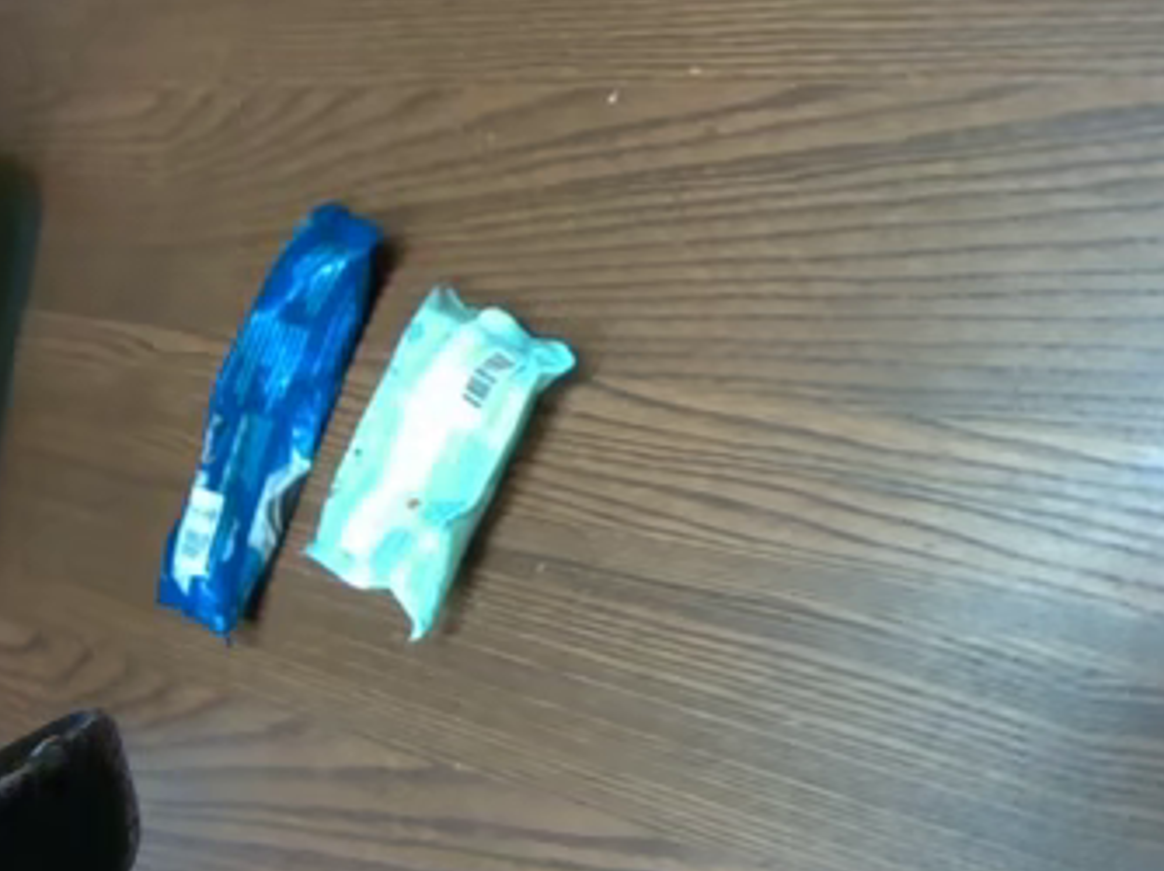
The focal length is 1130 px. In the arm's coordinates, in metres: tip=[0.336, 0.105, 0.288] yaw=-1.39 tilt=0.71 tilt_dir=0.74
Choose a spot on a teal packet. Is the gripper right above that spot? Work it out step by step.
Teal packet: pixel (468, 378)
Spot straight below the gripper: (1060, 606)
Offset right in the image ≈ -0.213 m
Offset up in the image ≈ 0.082 m
Image right, in the arm's axes = (cos(yaw), sin(yaw)) = (cos(-1.39), sin(-1.39)) = (0.180, -0.984)
Image up, in the arm's axes = (-sin(yaw), cos(yaw)) = (0.984, 0.180)
Move = offset right * image right + offset up * image up = -0.213 * (0.180, -0.984) + 0.082 * (0.984, 0.180) = (0.042, 0.224) m
Goal = tip + move = (0.336, 0.105) + (0.042, 0.224) = (0.378, 0.329) m
Distance to move = sqrt(0.042^2 + 0.224^2) = 0.228 m
Lined up (within 0.02 m)? 0.228 >= 0.02, so no
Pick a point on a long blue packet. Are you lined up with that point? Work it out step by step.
Long blue packet: pixel (284, 367)
Spot straight below the gripper: (1060, 606)
Offset right in the image ≈ -0.315 m
Offset up in the image ≈ 0.092 m
Image right, in the arm's axes = (cos(yaw), sin(yaw)) = (cos(-1.39), sin(-1.39)) = (0.180, -0.984)
Image up, in the arm's axes = (-sin(yaw), cos(yaw)) = (0.984, 0.180)
Move = offset right * image right + offset up * image up = -0.315 * (0.180, -0.984) + 0.092 * (0.984, 0.180) = (0.034, 0.327) m
Goal = tip + move = (0.336, 0.105) + (0.034, 0.327) = (0.370, 0.432) m
Distance to move = sqrt(0.034^2 + 0.327^2) = 0.329 m
Lined up (within 0.02 m)? 0.329 >= 0.02, so no
